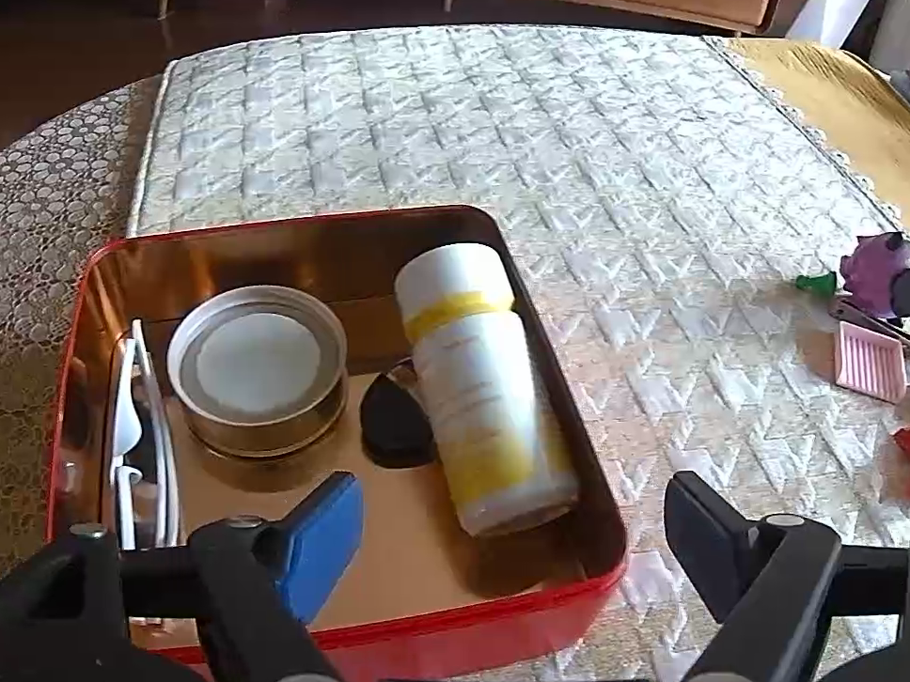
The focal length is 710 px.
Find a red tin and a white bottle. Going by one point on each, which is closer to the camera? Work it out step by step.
Red tin: at (571, 608), depth ≈ 19.7 cm
White bottle: at (477, 387), depth ≈ 24.2 cm
Depths: 19.7 < 24.2
Answer: red tin
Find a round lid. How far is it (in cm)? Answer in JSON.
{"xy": [258, 364], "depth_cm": 27.2}
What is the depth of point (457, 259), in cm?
26.4
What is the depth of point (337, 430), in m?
0.288
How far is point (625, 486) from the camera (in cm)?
29.0
